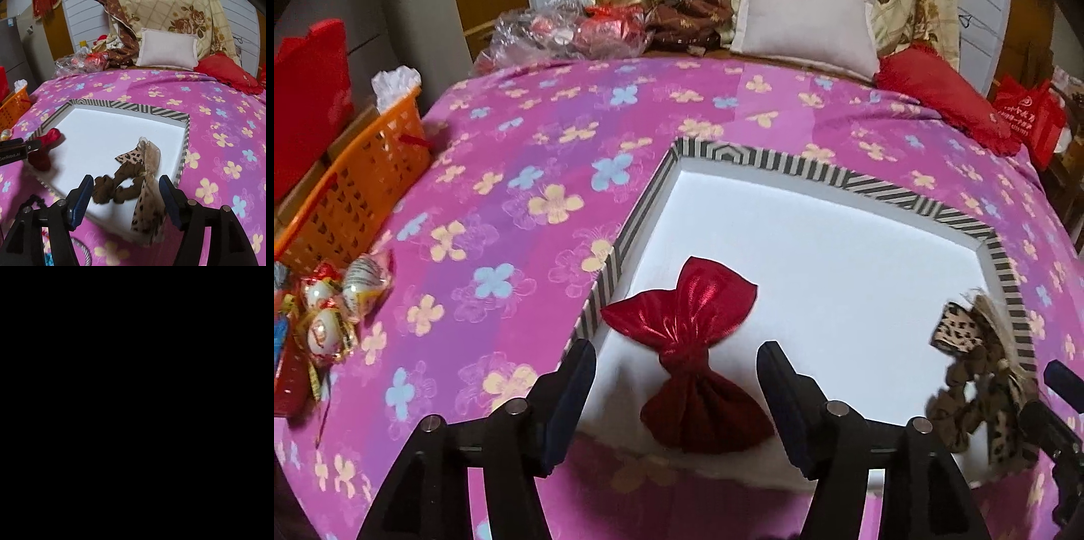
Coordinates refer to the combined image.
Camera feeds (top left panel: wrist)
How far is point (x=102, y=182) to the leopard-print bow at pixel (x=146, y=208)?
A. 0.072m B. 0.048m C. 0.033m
A

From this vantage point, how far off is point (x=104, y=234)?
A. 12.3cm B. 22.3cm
A

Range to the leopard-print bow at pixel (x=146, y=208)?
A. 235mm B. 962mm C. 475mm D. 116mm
D

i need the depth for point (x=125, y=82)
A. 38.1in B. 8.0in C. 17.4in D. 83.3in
C

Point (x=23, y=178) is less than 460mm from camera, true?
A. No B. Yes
B

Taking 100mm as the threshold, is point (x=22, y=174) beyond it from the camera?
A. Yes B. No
A

